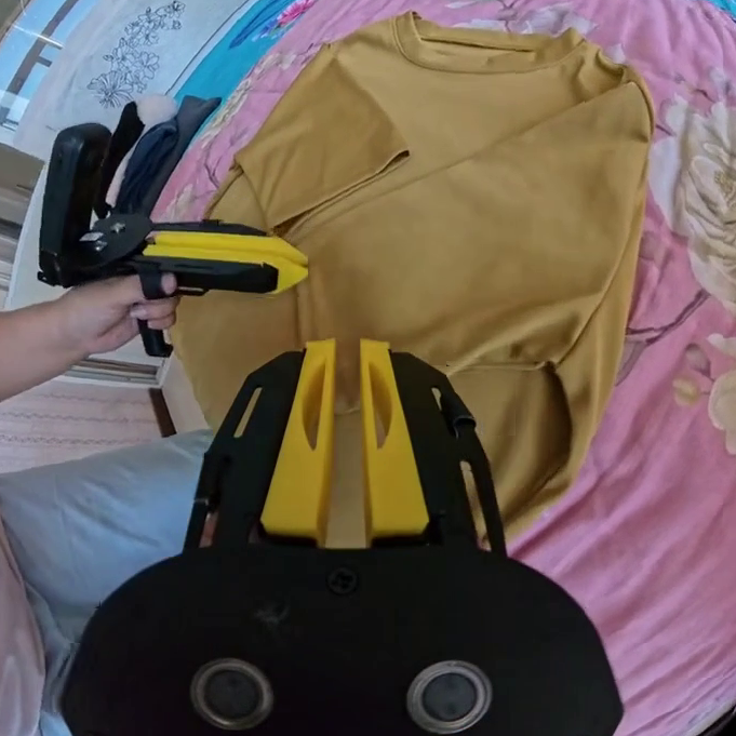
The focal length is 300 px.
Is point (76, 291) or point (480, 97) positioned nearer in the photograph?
point (76, 291)

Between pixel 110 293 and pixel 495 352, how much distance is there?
0.226 m

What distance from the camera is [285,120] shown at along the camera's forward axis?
0.245 metres

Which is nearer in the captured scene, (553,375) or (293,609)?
(293,609)

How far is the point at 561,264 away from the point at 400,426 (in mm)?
127

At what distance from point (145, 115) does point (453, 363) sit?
732mm

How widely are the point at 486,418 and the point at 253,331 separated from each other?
18.4cm

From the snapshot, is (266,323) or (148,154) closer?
(266,323)

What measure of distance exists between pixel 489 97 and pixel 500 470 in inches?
9.74

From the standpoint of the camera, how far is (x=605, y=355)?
0.121 metres

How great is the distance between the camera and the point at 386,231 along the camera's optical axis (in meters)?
0.179

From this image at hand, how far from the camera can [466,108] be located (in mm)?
166

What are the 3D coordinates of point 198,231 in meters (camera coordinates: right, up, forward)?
(-0.105, 0.084, 0.157)

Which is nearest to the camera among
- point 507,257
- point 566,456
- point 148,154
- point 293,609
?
point 293,609

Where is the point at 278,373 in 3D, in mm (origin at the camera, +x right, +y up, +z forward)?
(-30, -2, 98)

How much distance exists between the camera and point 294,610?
42 millimetres

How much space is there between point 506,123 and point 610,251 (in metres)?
0.114

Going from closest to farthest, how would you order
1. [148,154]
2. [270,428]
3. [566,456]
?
1. [270,428]
2. [566,456]
3. [148,154]

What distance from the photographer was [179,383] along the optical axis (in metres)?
1.321

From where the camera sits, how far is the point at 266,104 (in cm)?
29.7

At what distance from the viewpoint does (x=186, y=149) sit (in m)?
0.426

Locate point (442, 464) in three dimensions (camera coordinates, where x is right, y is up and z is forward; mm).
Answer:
(19, -24, 74)

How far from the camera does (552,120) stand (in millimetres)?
138
